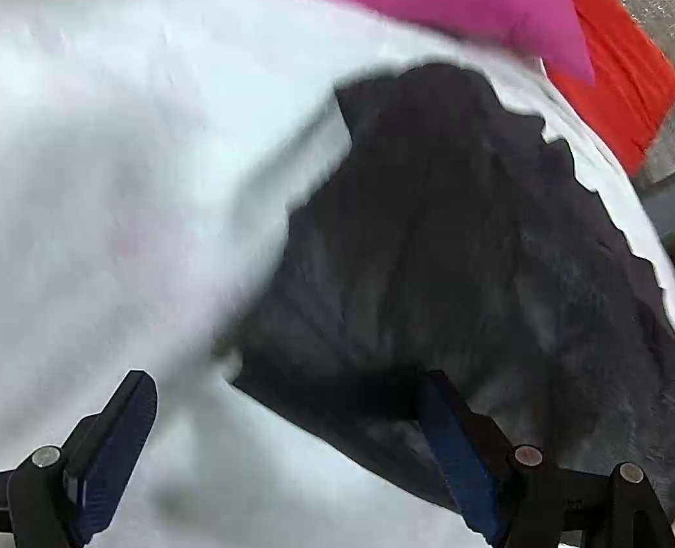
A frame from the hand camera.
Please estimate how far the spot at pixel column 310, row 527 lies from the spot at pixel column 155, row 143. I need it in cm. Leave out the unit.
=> 18.3
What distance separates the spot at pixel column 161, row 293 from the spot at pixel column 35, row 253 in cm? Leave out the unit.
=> 5.6
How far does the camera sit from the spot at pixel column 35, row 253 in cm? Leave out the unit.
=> 12.4
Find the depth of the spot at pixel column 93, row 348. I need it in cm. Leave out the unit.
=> 12.3
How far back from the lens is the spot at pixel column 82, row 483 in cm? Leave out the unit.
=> 5.5
